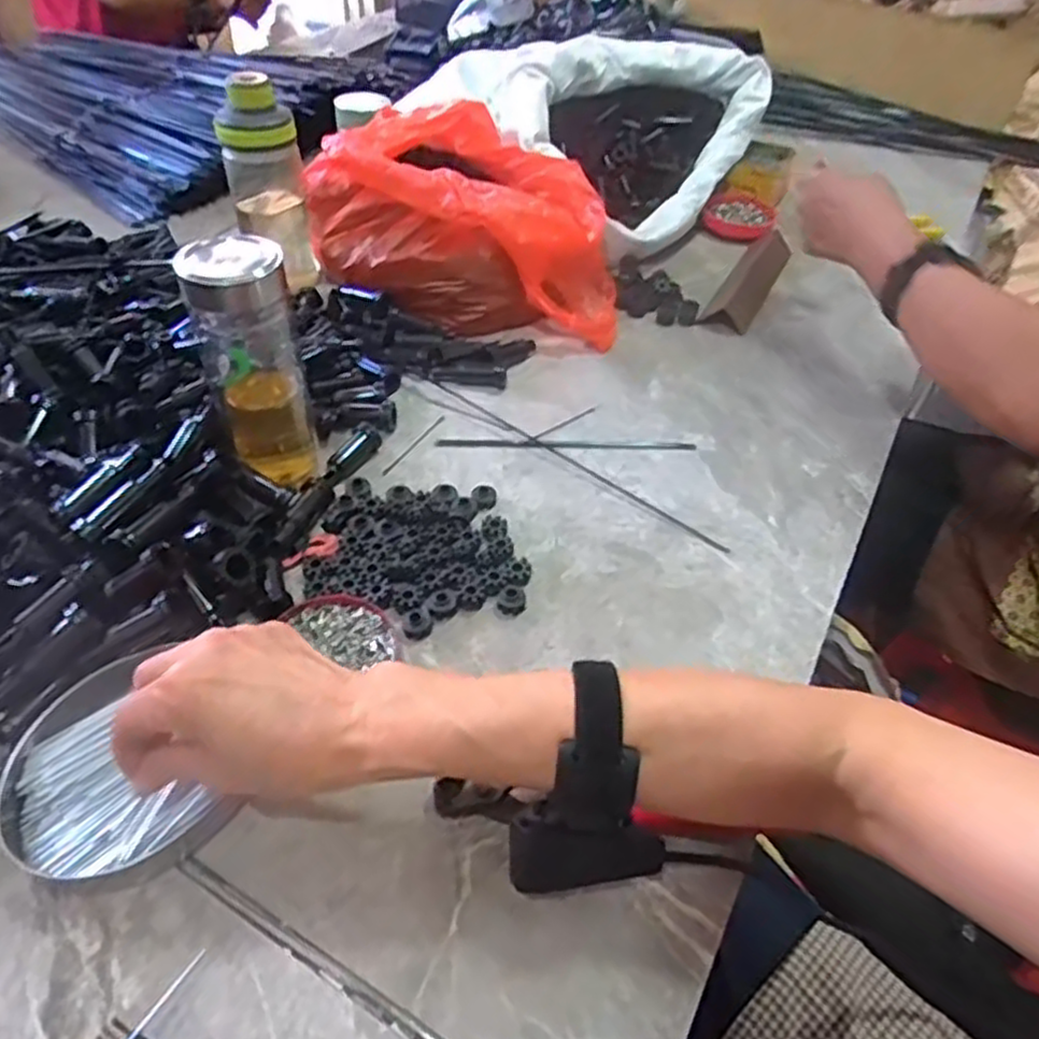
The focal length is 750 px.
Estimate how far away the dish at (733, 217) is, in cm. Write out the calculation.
Edges: (700, 217), (775, 217)
True span ≈ 9.3 cm
Span in the image = 775 - 700 = 75 px
Depth = focal length * true span / span in the image = 750 * 9.3 / 75 = 93.0 cm
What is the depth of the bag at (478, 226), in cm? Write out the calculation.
Edges: (307, 218), (606, 218)
True span ≈ 30.9 cm
Span in the image = 606 - 307 = 299 px
Depth = focal length * true span / span in the image = 750 * 30.9 / 299 = 77.5 cm
